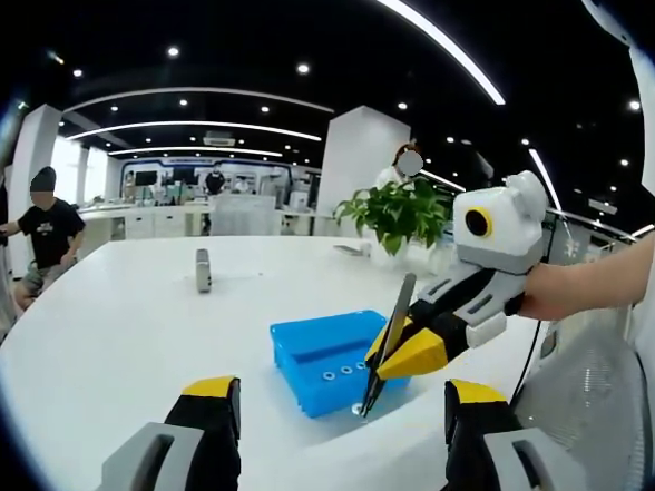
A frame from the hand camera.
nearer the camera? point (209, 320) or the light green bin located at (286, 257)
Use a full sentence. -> I don't see the light green bin anywhere in the frame.
Point to a potted plant, then give the depth in inches. -> (399, 214), 27 inches
